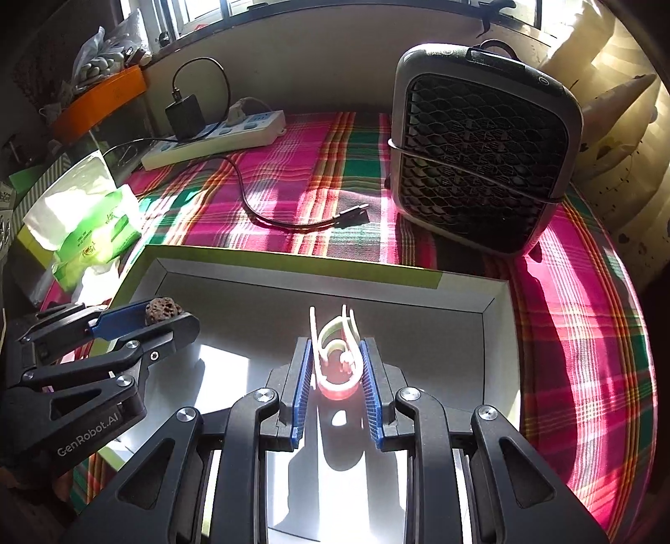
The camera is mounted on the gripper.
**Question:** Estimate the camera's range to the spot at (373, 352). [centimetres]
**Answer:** Looks like 10.4 cm.

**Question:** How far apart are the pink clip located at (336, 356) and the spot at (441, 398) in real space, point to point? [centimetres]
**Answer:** Around 6.1 cm, point to point.

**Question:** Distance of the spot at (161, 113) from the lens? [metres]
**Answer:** Close to 0.408 m.

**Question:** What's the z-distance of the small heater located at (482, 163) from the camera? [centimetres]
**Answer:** Looks like 11.4 cm.

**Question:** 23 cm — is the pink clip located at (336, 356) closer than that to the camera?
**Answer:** Yes.

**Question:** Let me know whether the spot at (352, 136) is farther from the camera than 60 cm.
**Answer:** No.

